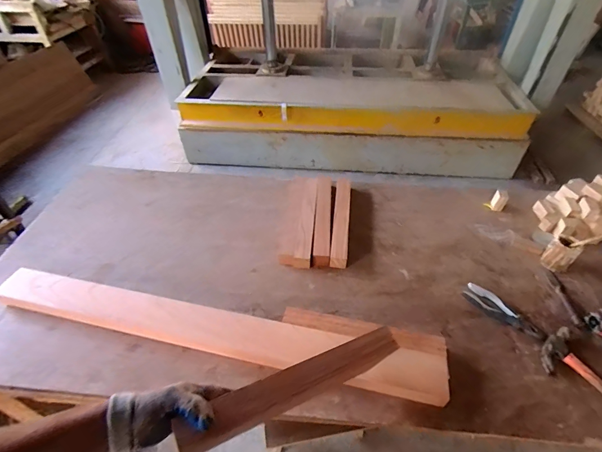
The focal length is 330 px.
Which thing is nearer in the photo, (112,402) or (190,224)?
(112,402)

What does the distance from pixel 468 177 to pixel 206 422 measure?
2.488m

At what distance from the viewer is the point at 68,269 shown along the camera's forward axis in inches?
39.39

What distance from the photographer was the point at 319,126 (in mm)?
2417

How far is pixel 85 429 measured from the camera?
15.98 inches

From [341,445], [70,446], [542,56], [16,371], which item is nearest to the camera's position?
[70,446]

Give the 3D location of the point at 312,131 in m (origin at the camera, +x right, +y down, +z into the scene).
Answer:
(0.088, -0.707, 2.461)

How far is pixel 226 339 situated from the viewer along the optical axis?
80.5 cm

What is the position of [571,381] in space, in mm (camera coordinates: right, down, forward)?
(607, 348, 740)

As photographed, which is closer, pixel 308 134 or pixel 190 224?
pixel 190 224

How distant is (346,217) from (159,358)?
0.665m

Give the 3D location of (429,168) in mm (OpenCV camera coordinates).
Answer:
(968, -437, 2481)

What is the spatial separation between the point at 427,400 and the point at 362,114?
1997mm

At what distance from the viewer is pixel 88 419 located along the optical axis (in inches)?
16.13

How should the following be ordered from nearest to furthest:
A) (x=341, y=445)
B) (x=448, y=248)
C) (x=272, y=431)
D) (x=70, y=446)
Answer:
(x=70, y=446) → (x=448, y=248) → (x=272, y=431) → (x=341, y=445)

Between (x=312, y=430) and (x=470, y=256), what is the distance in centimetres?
77.5

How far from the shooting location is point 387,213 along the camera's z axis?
3.722ft

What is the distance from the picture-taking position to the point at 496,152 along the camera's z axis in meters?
2.290

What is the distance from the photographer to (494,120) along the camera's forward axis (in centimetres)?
217.9

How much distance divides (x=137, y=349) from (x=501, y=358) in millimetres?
878

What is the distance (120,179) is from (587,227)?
1.654 metres

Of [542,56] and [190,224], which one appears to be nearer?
[190,224]

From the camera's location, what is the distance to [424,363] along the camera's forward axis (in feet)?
2.354
